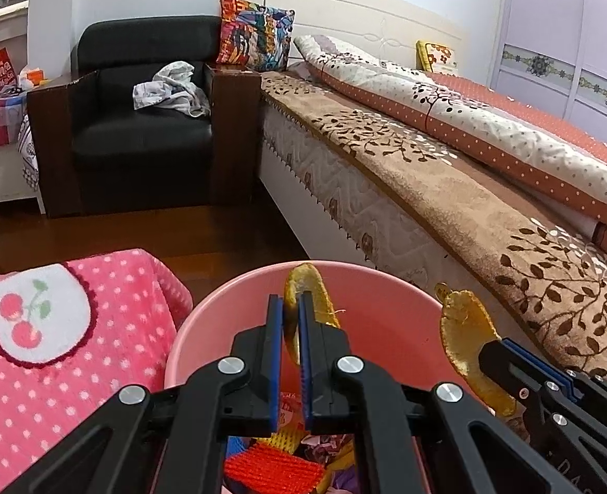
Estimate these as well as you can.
Operator: Could you estimate how far point column 114, row 10 is from the camera in centimetres? No need to be exact.
Robot: Looking through the camera, point column 114, row 10 is about 113 centimetres away.
Operator: Who's farther from the camera here, point column 493, row 170 or point column 389, row 58?
Robot: When point column 493, row 170 and point column 389, row 58 are compared by camera distance, the farther is point column 389, row 58.
Operator: point column 140, row 71 further from lens than point column 520, row 385
(yes/no)
Robot: Yes
